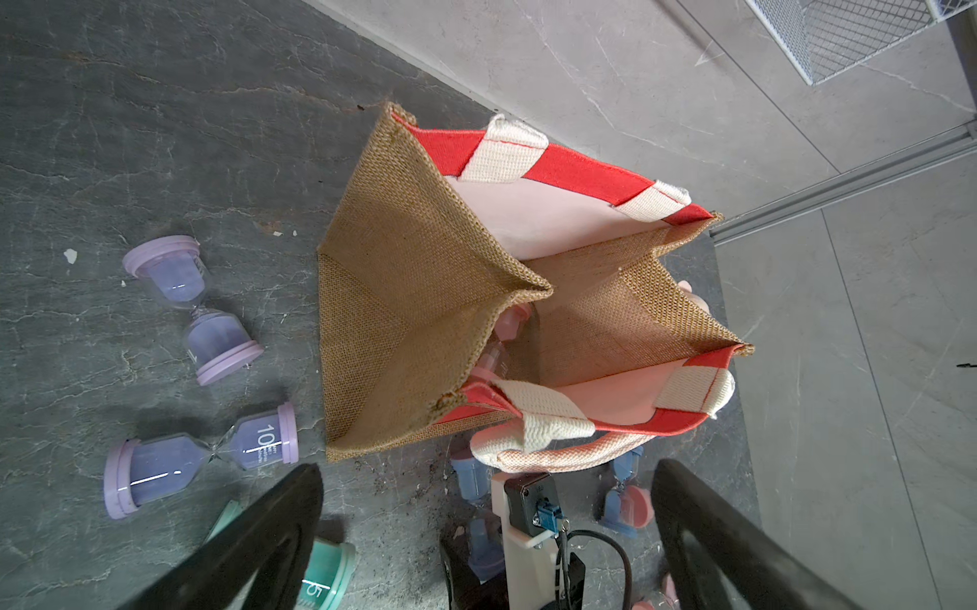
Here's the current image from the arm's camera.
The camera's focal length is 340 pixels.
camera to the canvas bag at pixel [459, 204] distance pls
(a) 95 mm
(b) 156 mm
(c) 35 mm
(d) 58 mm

b

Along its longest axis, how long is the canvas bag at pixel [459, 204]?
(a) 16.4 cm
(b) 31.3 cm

b

